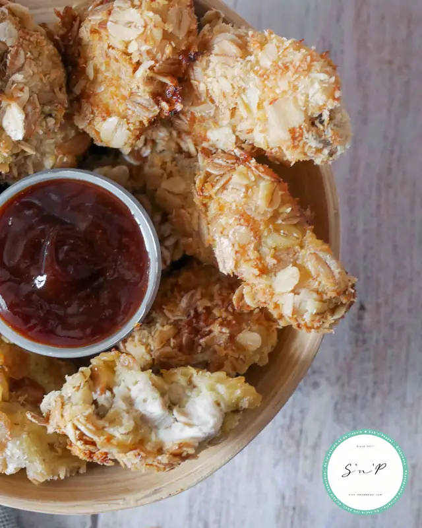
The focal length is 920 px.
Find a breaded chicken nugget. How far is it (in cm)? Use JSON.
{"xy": [144, 412], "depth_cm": 31.5}
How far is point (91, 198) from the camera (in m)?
0.335
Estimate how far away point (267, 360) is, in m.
0.348
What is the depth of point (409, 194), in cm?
40.1
